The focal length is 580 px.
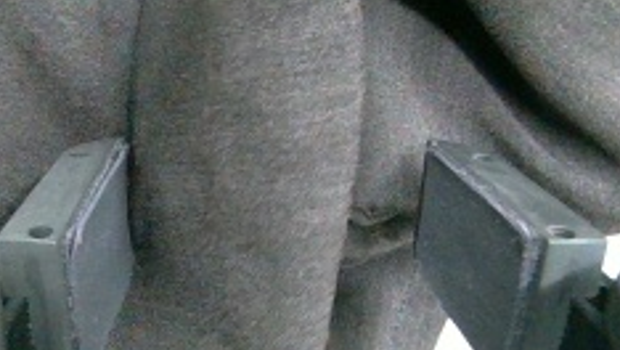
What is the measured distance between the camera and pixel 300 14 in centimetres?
8.6

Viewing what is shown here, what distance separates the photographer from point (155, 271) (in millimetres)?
97

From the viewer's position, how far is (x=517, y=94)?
11.9cm

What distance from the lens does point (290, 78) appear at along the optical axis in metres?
0.087

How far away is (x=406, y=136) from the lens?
0.118 m

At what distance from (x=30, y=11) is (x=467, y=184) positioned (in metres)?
0.076

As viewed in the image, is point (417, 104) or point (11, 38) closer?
point (11, 38)

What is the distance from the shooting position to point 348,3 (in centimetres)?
8.8

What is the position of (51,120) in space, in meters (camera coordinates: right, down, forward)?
(-0.046, -0.010, 0.098)

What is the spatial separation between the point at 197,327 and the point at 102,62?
0.161ft

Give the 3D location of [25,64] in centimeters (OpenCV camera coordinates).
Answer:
(-4.8, -1.9, 9.2)

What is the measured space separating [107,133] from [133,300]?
31mm

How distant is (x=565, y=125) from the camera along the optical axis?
11.7 centimetres

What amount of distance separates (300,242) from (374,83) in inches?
1.58

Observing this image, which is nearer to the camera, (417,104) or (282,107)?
(282,107)

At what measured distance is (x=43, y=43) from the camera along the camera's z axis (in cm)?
9.3

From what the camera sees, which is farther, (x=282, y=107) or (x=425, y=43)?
(x=425, y=43)

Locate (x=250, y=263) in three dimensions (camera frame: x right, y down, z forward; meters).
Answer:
(-0.010, 0.014, 0.092)

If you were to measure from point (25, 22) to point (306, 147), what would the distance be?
2.01 inches

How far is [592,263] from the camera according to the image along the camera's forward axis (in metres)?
0.077

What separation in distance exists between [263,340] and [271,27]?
0.050m
